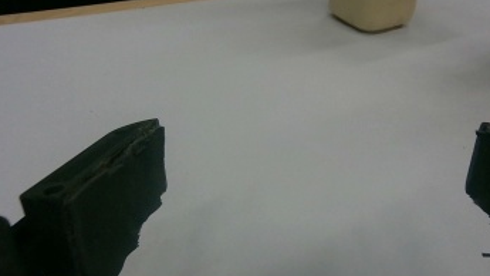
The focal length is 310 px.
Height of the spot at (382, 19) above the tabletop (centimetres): 2
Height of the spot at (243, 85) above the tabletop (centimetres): 0
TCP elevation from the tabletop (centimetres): 7
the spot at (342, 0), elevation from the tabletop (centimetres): 3
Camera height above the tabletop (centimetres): 14
